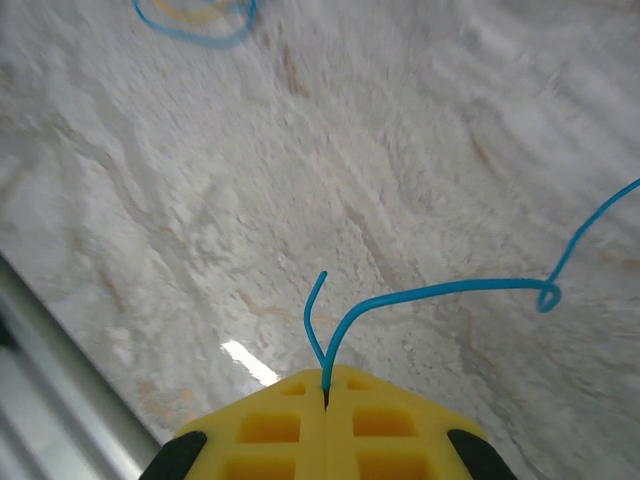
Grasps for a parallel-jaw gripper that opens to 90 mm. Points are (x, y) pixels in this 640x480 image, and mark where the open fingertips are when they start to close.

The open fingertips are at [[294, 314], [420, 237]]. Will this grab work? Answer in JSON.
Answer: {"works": false, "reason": "slips"}

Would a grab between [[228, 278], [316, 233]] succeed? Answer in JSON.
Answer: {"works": false, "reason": "misses"}

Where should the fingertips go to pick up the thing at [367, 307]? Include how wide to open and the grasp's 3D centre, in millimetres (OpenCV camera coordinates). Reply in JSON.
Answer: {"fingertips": [[351, 270], [389, 345]], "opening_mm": 32, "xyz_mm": [18, 25, 149]}

